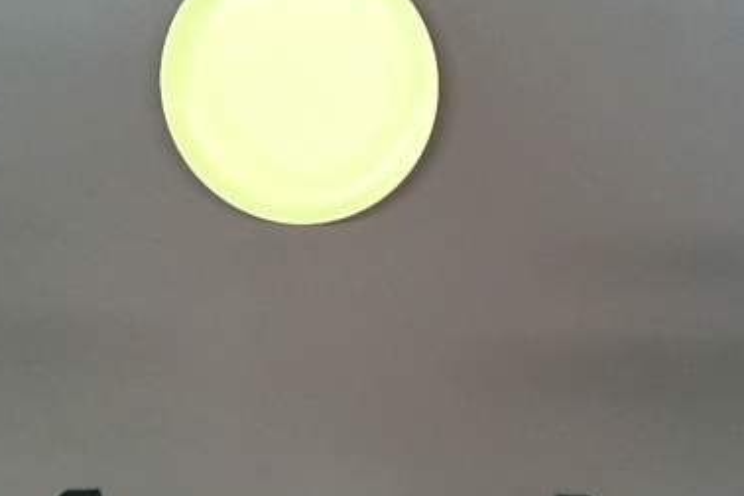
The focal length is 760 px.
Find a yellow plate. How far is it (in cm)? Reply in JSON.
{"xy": [300, 71], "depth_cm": 51.0}
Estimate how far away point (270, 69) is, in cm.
50.9
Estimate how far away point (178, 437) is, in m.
0.583
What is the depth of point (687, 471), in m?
0.577
